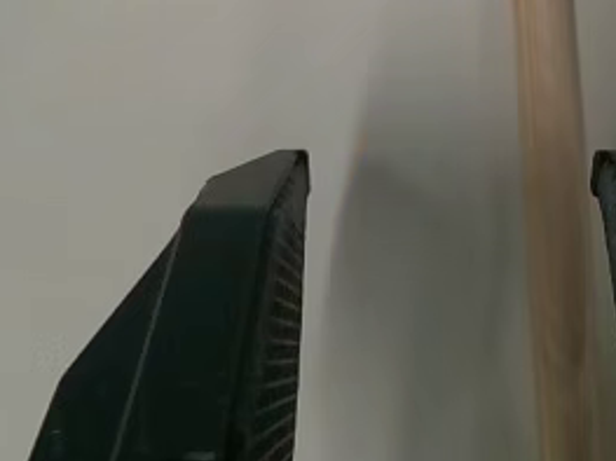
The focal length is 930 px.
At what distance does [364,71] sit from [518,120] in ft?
0.071

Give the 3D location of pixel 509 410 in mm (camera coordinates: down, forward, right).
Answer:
(19, 103, 22)

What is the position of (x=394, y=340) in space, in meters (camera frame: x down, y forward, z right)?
(0.012, 0.108, 0.010)

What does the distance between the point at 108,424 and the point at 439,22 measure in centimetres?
7.6

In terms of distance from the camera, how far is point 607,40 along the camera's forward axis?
115 millimetres

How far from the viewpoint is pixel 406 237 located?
113 millimetres

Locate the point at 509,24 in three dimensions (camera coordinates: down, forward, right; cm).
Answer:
(-2.7, 12.0, 2.7)

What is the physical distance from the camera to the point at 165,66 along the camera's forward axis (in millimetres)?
128

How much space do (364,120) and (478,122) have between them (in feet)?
0.049

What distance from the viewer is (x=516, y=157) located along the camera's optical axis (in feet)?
0.371

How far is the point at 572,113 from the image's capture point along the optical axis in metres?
0.113

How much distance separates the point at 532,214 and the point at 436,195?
1.2 cm

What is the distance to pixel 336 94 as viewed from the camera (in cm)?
12.2

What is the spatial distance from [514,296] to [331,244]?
23 millimetres

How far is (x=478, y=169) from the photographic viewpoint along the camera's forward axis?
114 mm

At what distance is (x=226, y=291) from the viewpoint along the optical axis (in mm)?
71

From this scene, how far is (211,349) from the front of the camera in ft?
0.220

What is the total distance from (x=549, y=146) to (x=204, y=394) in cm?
6.4
